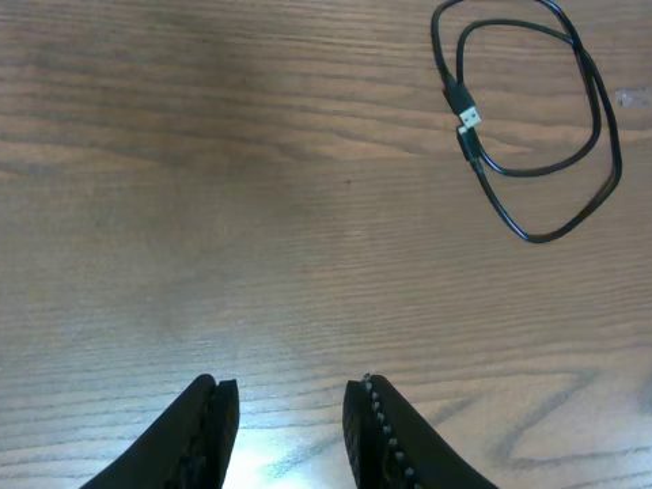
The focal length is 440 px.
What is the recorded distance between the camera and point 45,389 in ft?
0.792

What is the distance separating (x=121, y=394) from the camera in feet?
0.833

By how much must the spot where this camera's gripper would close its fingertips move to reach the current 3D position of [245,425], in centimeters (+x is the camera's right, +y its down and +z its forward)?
(-4.3, 8.1, 18.0)

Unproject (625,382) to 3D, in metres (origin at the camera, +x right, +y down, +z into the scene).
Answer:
(0.239, 0.111, 0.370)

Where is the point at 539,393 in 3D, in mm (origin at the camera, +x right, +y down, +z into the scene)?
(161, 112, 344)

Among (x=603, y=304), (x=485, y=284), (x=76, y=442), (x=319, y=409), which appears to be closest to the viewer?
(x=76, y=442)

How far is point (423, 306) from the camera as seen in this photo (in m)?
0.322

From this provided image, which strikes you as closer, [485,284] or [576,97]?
[485,284]

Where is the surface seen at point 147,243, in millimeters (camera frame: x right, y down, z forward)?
(-112, 0, 268)

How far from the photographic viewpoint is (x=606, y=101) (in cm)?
39.6

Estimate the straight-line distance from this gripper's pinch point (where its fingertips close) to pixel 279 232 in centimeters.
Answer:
20.6

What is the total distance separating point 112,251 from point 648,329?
42.1 cm

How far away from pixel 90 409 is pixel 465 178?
0.986 ft

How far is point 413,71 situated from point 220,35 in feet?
0.478

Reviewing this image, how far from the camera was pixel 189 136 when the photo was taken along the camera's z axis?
283mm

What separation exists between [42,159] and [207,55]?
0.125 meters

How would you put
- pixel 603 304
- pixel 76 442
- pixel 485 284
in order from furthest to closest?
pixel 603 304 → pixel 485 284 → pixel 76 442

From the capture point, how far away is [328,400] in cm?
29.3

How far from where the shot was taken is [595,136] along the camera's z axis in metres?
0.388

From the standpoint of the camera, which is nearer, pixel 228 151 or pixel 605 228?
pixel 228 151

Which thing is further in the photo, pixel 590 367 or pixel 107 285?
pixel 590 367

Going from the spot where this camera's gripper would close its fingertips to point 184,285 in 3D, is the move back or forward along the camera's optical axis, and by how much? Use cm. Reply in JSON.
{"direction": "forward", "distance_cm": 17.7}

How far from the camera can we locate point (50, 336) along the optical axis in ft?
0.804

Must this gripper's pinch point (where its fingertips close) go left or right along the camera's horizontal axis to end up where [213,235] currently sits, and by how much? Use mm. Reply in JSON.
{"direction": "left", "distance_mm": 65}

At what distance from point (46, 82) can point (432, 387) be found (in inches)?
12.78

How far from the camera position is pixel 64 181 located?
256 mm

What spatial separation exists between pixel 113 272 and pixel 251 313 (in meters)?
0.089
